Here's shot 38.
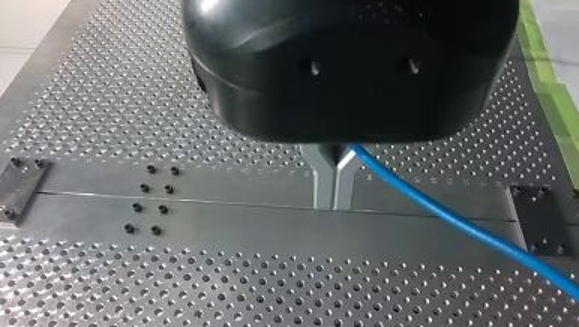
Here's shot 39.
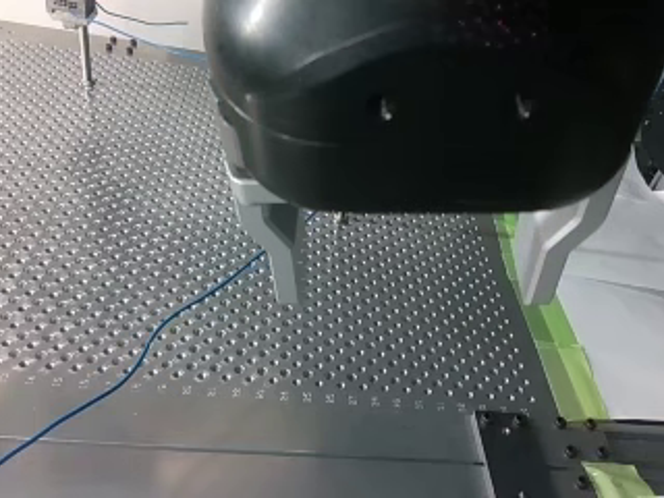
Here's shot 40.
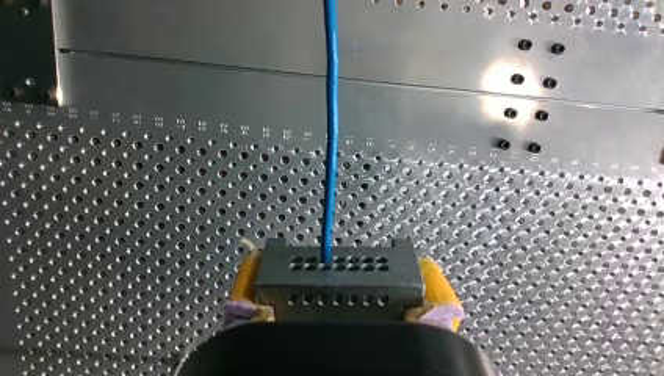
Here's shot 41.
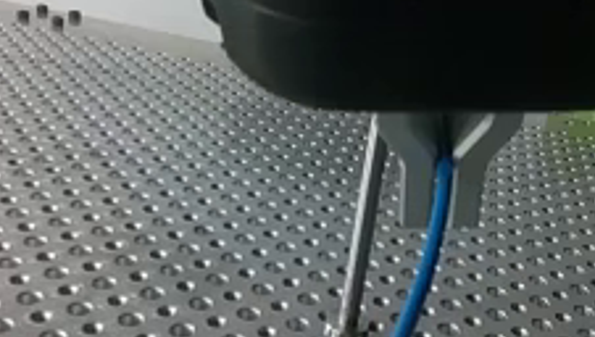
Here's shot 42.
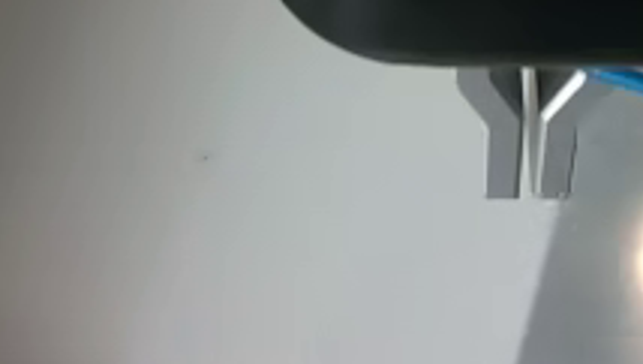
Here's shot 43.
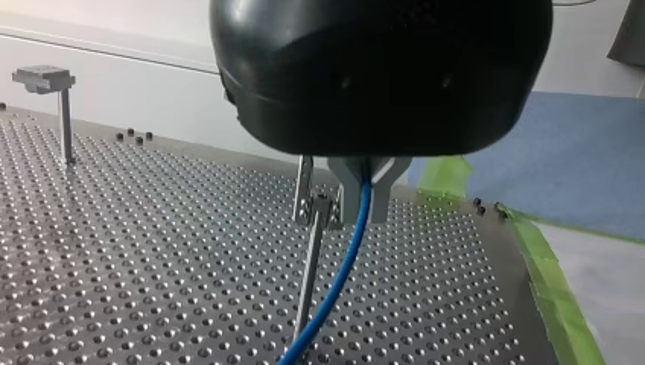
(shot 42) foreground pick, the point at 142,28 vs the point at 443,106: point at 443,106
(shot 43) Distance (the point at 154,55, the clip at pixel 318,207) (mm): 1029
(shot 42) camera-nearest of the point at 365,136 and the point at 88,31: point at 365,136
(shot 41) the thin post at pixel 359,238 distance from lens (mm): 295
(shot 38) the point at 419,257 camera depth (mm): 496
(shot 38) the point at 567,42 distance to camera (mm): 779
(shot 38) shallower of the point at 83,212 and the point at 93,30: point at 83,212
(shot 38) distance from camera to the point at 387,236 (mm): 514
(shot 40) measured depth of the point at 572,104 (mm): 441
